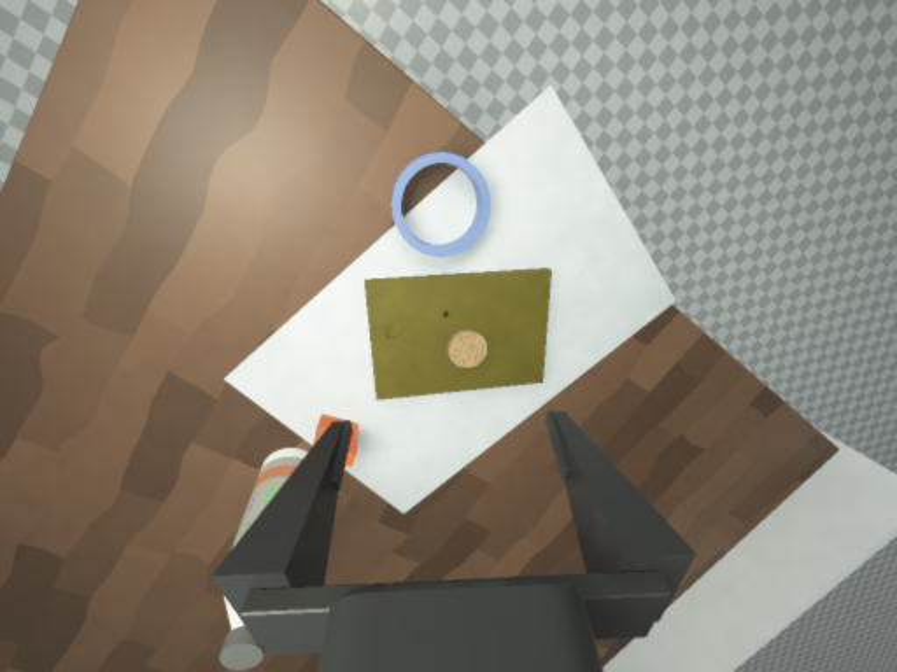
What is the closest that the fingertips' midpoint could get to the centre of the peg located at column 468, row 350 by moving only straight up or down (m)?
0.110 metres

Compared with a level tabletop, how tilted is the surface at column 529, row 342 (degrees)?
0°

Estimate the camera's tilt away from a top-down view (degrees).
24°

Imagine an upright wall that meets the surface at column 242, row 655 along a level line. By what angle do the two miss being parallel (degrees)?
90°

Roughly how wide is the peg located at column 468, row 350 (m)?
0.043 metres

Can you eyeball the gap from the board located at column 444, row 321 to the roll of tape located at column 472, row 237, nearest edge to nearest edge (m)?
0.023 metres

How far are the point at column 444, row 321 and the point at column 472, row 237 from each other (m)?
0.093 metres

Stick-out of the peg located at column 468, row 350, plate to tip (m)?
0.008 metres

